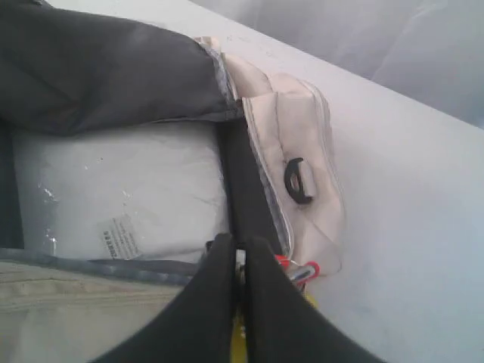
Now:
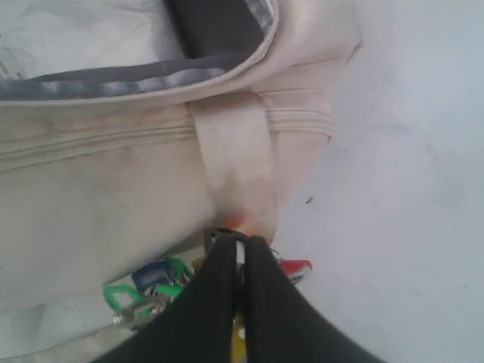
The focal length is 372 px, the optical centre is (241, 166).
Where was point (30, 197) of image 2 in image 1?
[123, 325]
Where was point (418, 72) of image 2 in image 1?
[389, 273]
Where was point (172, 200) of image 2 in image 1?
hidden
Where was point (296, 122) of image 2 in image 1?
hidden
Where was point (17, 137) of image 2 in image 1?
[130, 290]
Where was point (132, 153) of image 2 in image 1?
hidden
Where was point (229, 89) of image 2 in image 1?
hidden
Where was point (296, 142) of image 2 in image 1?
hidden
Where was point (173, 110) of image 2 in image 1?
hidden
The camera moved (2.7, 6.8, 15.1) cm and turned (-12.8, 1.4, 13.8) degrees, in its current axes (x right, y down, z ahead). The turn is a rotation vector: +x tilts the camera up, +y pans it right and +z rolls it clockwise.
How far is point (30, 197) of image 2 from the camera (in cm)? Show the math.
In image 1: (123, 325)
Lens distortion: small
Without the rotation = (123, 325) rotated by (12.8, -1.4, -13.8) degrees = (151, 258)
Shift in x = 151 - 30 = 121 px
Pixels from centre = 151 - 241 = -90 px
Depth = (focal length * move right - pixels from centre * move ahead) / shift = (372 * 2.7 - (-90) * 15.1) / 121 = (1004.4 - (-1359)) / 121 = 2363.4 / 121 = 19.5 cm
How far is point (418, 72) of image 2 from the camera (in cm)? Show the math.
In image 1: (389, 273)
Lens distortion: small
Without the rotation = (389, 273) rotated by (12.8, -1.4, -13.8) degrees = (385, 152)
Shift in y = 152 - 72 = 80 px
Pixels from centre = 152 - 166 = -14 px
Depth = (focal length * move down - pixels from centre * move ahead) / shift = (372 * 6.8 - (-14) * 15.1) / 80 = (2529.6 - (-211.4)) / 80 = 2741 / 80 = 34.3 cm
